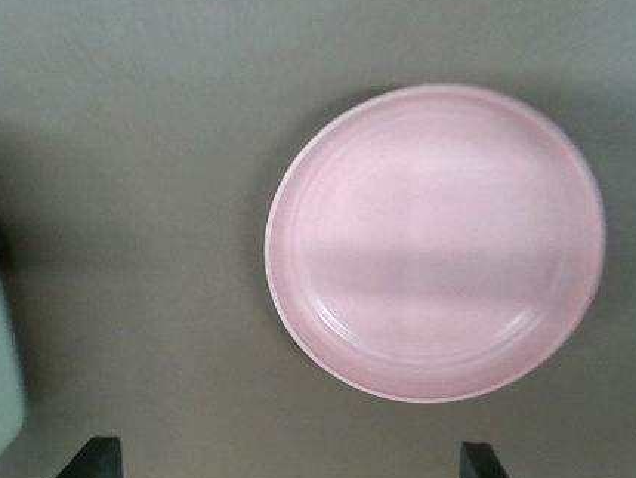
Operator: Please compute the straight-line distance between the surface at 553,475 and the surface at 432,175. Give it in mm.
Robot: Straight line: 246 mm.
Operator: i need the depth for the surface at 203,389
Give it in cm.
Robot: It's about 40.6 cm away.
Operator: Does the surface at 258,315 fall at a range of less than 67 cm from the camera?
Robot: yes
